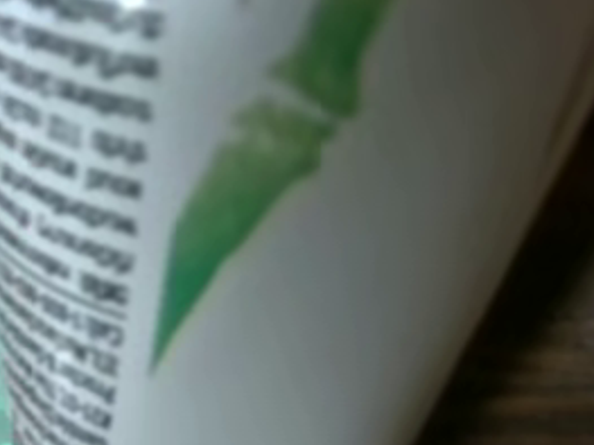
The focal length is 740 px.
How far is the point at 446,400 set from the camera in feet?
0.298

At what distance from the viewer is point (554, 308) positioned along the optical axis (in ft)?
0.274

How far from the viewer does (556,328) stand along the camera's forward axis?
84 mm

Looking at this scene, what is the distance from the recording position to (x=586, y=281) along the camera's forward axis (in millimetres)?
82

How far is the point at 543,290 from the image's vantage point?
0.084 meters
